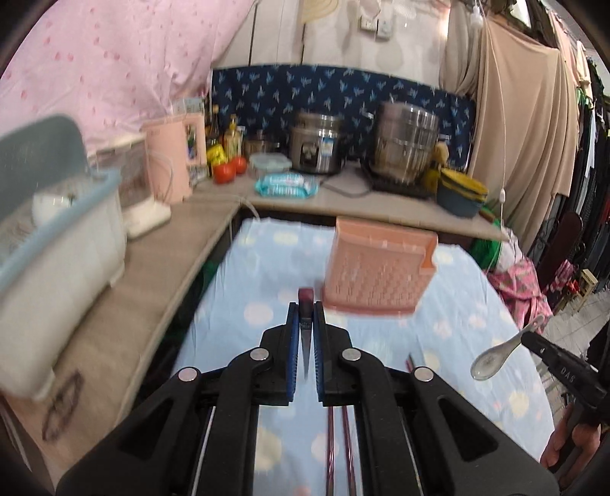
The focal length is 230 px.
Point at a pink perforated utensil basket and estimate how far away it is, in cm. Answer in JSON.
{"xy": [380, 269], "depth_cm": 34.7}
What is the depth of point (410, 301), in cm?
38.8
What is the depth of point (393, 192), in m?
0.875
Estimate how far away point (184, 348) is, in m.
0.297
